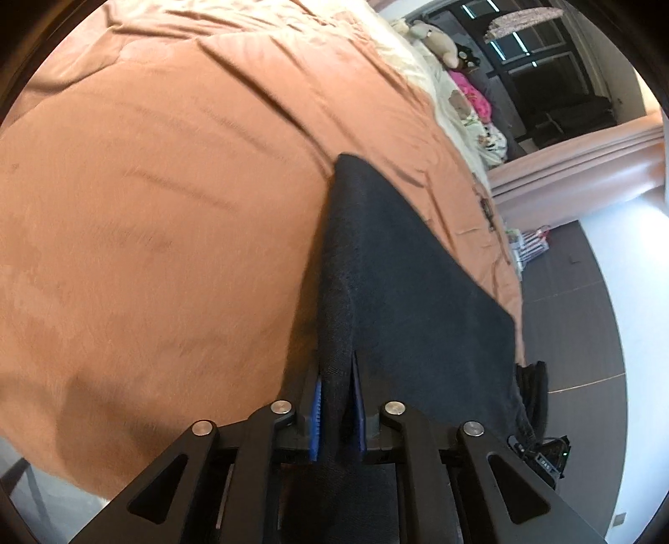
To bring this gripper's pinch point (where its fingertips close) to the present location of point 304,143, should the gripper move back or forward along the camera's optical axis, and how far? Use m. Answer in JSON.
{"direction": "forward", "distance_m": 0.055}

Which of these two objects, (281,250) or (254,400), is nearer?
(254,400)

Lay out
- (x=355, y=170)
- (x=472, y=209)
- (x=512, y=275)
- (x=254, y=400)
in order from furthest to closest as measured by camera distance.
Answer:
(x=512, y=275)
(x=472, y=209)
(x=355, y=170)
(x=254, y=400)

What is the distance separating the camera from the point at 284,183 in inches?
6.29

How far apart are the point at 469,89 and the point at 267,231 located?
179.7 cm

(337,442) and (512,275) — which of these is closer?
(337,442)

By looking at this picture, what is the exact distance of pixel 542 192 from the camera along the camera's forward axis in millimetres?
1201

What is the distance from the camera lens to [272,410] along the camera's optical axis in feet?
0.241

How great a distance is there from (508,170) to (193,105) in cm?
176.8

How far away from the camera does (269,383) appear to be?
0.116 m

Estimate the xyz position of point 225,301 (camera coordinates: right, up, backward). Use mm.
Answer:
(-51, -6, -112)

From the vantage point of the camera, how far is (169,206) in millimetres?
100

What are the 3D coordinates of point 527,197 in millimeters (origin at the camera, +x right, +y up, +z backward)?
(1266, 602, -1288)

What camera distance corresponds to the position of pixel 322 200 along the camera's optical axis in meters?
0.182

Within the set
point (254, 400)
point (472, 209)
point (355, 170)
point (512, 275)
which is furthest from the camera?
point (512, 275)

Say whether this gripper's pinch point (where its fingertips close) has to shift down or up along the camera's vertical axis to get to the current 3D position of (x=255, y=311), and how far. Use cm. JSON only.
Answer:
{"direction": "up", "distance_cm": 2.3}

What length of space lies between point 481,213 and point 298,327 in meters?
0.729

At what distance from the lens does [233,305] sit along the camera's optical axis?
4.50 inches

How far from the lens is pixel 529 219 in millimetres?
1386

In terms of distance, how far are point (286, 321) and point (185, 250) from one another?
6.3 cm

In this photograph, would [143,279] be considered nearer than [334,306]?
Yes

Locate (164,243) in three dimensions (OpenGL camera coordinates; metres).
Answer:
(-0.076, 0.020, -0.096)

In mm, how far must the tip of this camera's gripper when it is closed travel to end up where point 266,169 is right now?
123

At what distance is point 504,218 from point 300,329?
6.115 feet

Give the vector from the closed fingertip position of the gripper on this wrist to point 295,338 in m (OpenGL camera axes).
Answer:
(-0.021, 0.008, -0.003)

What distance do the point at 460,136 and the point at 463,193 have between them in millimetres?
756

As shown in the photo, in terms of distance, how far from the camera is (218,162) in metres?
0.127
